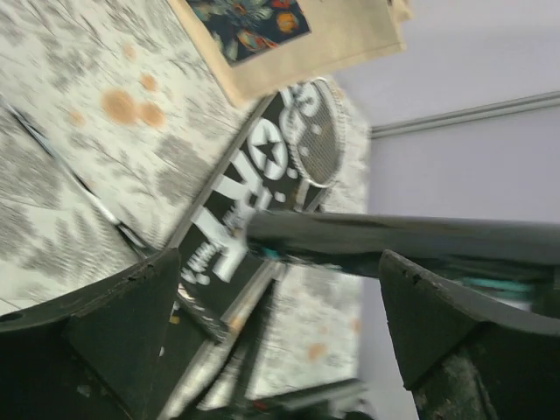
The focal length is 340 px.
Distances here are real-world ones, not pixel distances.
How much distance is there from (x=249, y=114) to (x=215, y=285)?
0.28 metres

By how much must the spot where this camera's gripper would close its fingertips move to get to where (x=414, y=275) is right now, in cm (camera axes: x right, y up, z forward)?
(4.5, -0.1, -3.8)

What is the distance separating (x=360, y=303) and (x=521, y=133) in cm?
59.0

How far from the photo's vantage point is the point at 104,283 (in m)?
0.10

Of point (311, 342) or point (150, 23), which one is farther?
point (311, 342)

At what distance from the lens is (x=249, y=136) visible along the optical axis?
53.9 cm

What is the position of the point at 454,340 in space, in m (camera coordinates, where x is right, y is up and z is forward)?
(0.043, -0.031, 0.083)

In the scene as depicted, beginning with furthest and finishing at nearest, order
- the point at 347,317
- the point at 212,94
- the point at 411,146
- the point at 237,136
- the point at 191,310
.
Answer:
1. the point at 411,146
2. the point at 347,317
3. the point at 237,136
4. the point at 212,94
5. the point at 191,310

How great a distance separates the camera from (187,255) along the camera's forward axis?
43.2 cm

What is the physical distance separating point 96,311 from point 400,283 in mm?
96

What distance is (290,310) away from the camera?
0.63m

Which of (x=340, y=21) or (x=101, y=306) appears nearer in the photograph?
(x=101, y=306)

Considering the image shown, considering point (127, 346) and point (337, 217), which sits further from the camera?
point (337, 217)

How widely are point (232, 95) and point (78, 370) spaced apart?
501mm

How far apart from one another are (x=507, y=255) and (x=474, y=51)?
639 mm

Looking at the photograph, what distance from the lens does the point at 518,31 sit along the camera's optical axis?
650mm

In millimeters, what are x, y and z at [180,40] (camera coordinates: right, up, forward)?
(-134, 231, 453)

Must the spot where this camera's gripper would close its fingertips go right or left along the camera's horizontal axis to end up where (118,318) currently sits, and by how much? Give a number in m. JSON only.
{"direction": "left", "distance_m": 0.043}

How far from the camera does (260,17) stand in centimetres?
43.5

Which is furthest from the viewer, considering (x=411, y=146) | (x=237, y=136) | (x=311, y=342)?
(x=411, y=146)

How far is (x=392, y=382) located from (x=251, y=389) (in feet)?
1.64

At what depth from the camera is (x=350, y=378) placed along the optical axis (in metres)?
0.83

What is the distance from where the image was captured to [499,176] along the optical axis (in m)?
0.85

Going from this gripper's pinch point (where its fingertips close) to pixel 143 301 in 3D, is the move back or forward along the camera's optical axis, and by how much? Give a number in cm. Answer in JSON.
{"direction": "back", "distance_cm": 3.8}

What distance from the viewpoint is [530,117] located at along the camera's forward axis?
2.769 ft

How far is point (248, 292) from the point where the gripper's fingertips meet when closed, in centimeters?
39.9

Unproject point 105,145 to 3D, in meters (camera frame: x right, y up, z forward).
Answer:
(-0.188, 0.072, 0.362)
